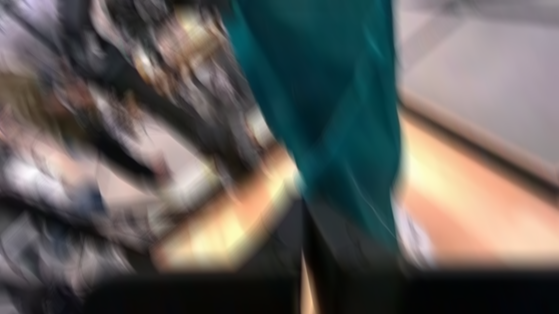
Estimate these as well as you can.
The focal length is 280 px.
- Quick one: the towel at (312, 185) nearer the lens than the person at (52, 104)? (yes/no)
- Yes.
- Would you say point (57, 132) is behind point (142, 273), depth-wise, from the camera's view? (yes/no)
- Yes.
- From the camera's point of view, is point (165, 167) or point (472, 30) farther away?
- Point (165, 167).
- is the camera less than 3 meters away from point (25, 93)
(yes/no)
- Yes.
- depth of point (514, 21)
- 1.60 meters.
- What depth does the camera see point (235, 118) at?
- 2.46 meters.
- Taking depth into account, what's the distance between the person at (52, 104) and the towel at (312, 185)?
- 2.43 meters.
